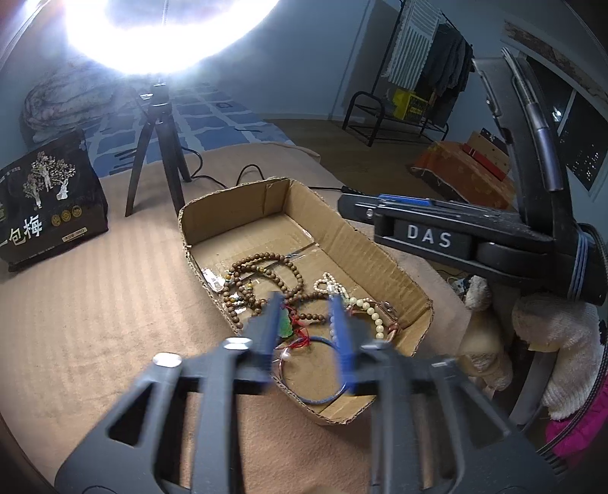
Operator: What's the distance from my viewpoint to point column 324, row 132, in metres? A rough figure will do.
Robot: 1.66 m.
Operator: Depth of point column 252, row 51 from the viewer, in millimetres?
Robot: 1162 mm.
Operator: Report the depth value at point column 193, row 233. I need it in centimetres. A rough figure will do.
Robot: 26 cm.
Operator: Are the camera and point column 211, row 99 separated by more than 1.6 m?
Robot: No.
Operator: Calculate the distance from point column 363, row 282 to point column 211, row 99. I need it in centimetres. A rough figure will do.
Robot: 96 cm.
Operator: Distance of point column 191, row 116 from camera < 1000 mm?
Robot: Yes.
